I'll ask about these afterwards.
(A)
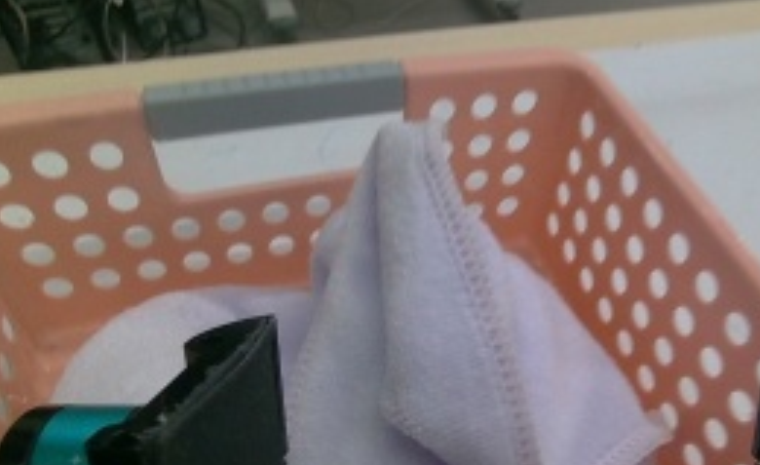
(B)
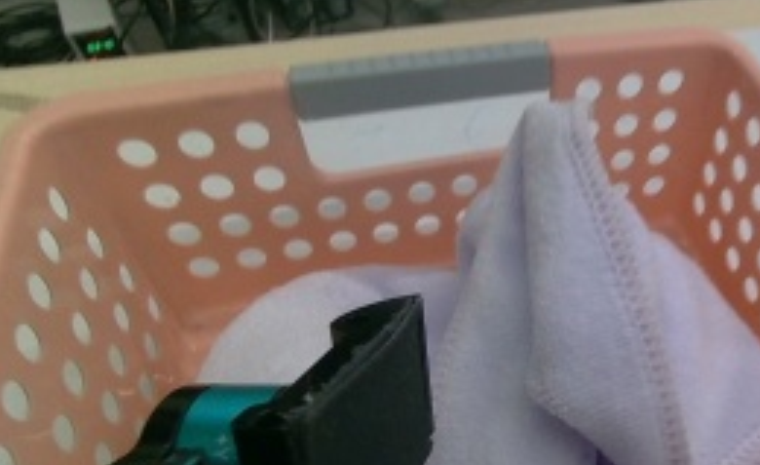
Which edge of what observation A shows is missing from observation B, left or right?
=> right
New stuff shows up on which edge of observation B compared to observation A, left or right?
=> left
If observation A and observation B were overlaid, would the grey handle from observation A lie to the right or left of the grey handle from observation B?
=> left
